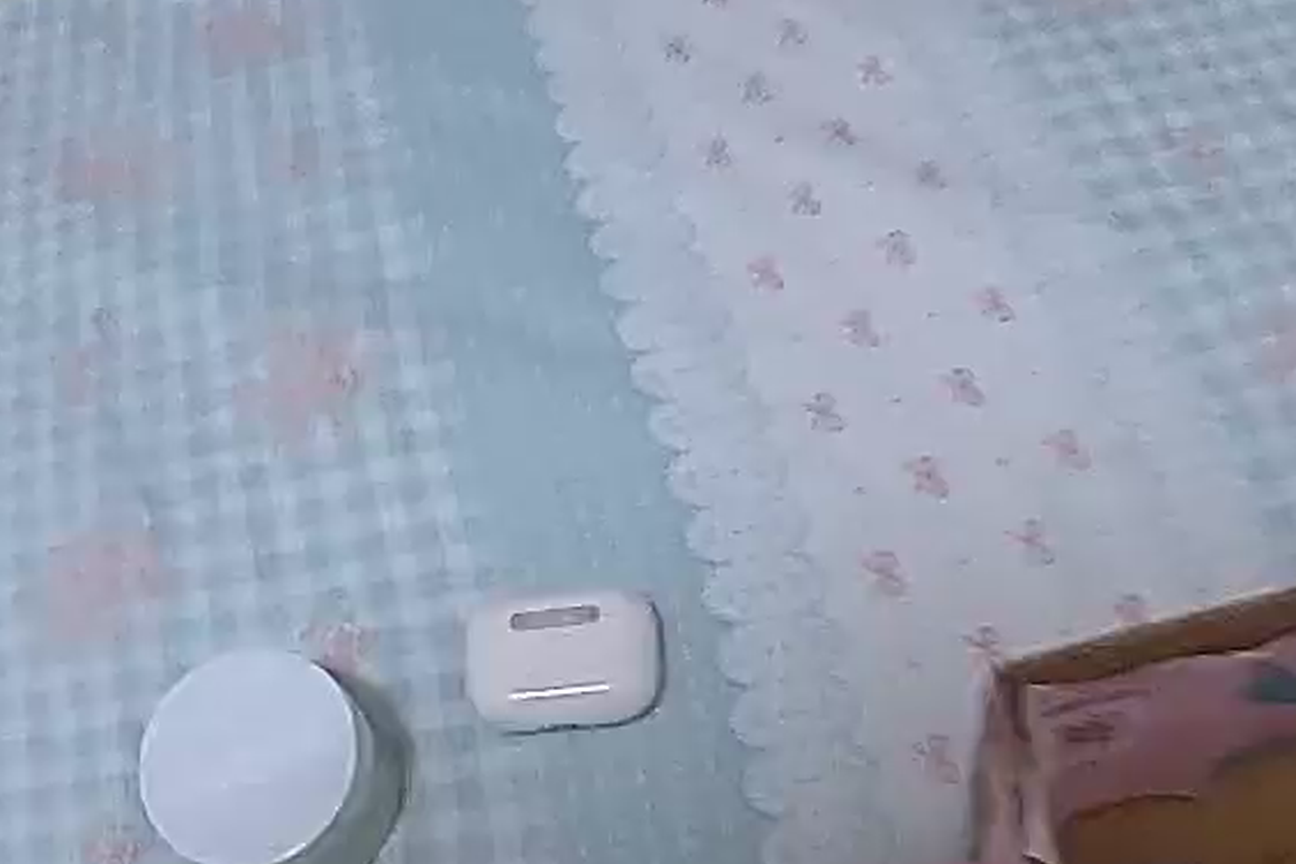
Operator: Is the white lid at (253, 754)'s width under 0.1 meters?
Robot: yes
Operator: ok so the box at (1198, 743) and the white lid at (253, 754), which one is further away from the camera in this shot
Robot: white lid
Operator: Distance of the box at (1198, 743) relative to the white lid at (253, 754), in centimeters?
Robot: 25.4
